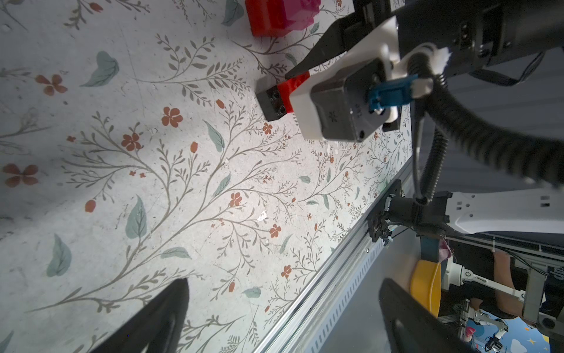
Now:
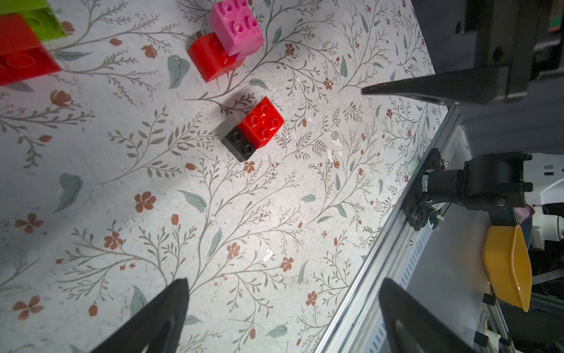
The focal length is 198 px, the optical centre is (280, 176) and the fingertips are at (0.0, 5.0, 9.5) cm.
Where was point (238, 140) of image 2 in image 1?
[275, 98]
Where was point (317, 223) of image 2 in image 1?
[306, 204]
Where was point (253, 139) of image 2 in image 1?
[287, 103]
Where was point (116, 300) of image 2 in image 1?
[116, 204]
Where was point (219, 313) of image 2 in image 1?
[208, 255]
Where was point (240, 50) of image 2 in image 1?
[297, 20]
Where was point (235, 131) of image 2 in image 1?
[275, 89]
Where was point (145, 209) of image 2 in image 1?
[170, 124]
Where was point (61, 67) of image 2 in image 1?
out of view
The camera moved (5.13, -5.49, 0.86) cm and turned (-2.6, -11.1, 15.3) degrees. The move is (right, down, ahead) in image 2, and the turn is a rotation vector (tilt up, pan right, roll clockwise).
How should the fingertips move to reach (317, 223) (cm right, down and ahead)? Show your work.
In image 1: (306, 204)
Lens distortion: small
Without the rotation = (306, 204) rotated by (2.6, 11.1, -15.3) degrees = (352, 183)
Shift in y = 183 - 223 = -40 px
Pixels from centre = 183 - 176 = 7 px
Depth = (focal length * move down - pixels from centre * move ahead) / shift = (198 * (-5.49) - 7 * 0.86) / (-40) = (-1087.02 - 6.02) / (-40) = -1093.04 / (-40) = 27.3 cm
Right of the camera ~ 5.1 cm
Down from the camera ~ 6.1 cm
Offset = (right, down, depth) - fingertips = (5.1, 6.1, 27.3) - (0.0, 5.0, 9.5) = (5.1, 1.1, 17.8) cm
Between the fingers? no
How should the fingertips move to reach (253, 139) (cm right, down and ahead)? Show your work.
In image 1: (287, 103)
Lens distortion: small
Without the rotation = (287, 103) rotated by (2.6, 11.1, -15.3) degrees = (304, 87)
Shift in y = 87 - 139 = -52 px
Pixels from centre = 87 - 176 = -89 px
Depth = (focal length * move down - pixels from centre * move ahead) / shift = (198 * (-5.49) - (-89) * 0.86) / (-52) = (-1087.02 - (-76.54)) / (-52) = -1010.48 / (-52) = 19.4 cm
Right of the camera ~ -2.7 cm
Down from the camera ~ -3.4 cm
Offset = (right, down, depth) - fingertips = (-2.7, -3.4, 19.4) - (0.0, 5.0, 9.5) = (-2.7, -8.4, 9.9) cm
Between the fingers? no
